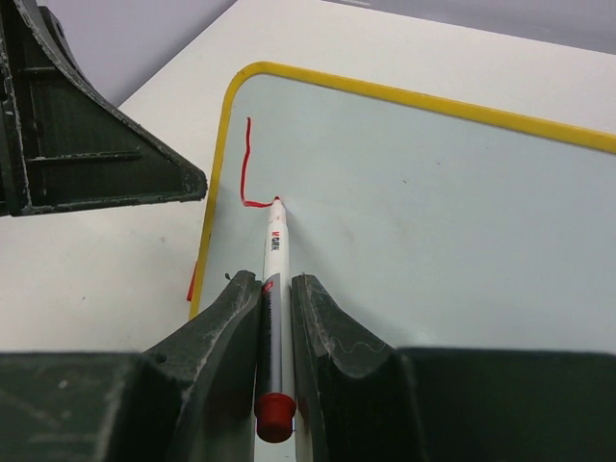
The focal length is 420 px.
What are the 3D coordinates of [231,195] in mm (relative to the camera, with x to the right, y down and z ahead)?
(-43, -19, 230)

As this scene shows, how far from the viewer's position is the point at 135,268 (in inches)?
16.58

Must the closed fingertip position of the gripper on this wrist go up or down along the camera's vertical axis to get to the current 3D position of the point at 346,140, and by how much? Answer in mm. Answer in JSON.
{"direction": "up", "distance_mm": 59}

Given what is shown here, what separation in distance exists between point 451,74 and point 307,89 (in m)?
0.392

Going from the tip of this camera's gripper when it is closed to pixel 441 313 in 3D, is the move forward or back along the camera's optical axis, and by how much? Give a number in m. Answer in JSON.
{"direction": "forward", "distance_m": 0.031}

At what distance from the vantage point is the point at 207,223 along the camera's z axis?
0.242 meters

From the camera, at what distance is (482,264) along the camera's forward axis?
16.9 cm

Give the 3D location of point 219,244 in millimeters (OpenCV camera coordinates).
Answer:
(-51, 8, 240)

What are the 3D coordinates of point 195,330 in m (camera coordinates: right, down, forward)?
(-0.024, 0.021, 0.087)

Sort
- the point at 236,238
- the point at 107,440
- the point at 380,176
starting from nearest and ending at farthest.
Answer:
the point at 107,440, the point at 380,176, the point at 236,238

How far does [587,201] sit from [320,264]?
11.1cm

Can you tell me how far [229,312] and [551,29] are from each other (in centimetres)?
61.3

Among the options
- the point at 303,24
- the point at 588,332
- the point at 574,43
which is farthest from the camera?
the point at 303,24

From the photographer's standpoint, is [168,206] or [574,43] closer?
[168,206]

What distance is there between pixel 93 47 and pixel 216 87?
0.541ft

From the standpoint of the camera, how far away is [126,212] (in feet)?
1.527

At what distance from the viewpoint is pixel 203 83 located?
58.1 cm

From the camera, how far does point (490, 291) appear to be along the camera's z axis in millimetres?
168

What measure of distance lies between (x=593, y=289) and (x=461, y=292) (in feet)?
0.145

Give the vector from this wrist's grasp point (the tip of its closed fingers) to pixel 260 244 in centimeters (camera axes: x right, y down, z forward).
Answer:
(-1.4, -1.1, 7.6)

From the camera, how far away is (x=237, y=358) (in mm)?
71

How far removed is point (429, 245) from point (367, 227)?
2.9 cm

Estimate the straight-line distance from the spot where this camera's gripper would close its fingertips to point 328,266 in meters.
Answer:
0.060

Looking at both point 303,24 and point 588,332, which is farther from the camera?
point 303,24

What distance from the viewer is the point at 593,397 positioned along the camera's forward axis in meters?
0.032

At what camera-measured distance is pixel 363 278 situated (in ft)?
0.646
